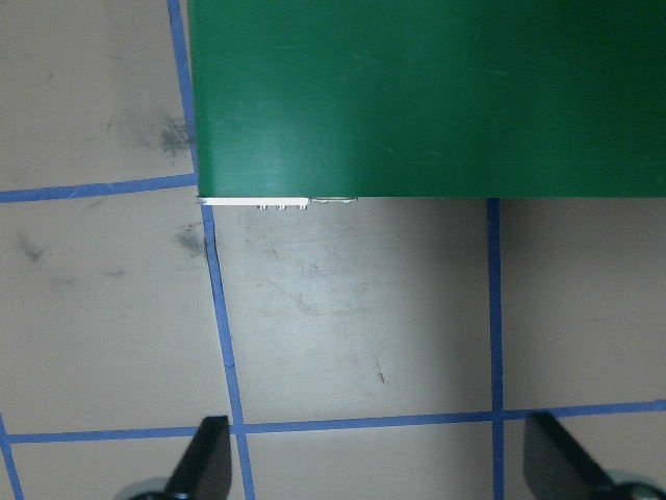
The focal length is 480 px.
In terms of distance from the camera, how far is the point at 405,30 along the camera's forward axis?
30.8cm

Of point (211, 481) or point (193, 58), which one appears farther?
point (193, 58)

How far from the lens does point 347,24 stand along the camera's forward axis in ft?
1.014

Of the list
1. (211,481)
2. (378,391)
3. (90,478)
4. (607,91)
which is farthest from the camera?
(90,478)

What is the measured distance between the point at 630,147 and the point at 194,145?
32.4 centimetres

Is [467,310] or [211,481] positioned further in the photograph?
[467,310]

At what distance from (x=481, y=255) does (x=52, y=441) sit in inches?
17.67

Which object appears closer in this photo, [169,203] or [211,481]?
[211,481]

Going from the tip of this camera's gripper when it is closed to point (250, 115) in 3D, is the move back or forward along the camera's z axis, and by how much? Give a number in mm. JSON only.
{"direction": "forward", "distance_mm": 163}

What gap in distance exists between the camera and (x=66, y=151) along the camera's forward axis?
16.15 inches

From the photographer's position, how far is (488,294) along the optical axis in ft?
1.367

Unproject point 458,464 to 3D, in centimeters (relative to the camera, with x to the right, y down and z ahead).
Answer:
(11.4, 20.2, 45.3)

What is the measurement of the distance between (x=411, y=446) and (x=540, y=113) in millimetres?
314

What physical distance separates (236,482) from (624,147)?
1.445 feet

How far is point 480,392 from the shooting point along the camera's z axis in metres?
0.437

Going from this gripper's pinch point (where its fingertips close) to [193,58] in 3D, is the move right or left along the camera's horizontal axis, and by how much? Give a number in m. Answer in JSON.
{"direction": "left", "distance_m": 0.108}

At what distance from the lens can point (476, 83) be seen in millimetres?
312

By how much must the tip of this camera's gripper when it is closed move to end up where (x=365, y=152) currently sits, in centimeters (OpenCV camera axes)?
(0.7, -12.3, 16.3)

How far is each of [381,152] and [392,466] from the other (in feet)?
0.996

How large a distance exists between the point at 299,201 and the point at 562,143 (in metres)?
0.178

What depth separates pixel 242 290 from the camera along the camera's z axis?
0.428 m

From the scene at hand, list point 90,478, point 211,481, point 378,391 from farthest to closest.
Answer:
point 90,478
point 378,391
point 211,481

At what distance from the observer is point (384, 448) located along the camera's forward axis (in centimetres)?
45.4

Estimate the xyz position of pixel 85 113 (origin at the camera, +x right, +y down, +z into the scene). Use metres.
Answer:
(-0.211, -0.114, 0.402)

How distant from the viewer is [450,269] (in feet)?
1.357

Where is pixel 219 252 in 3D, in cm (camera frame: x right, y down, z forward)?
(-10.4, 0.3, 42.2)

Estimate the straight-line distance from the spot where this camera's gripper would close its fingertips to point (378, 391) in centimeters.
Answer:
29.2
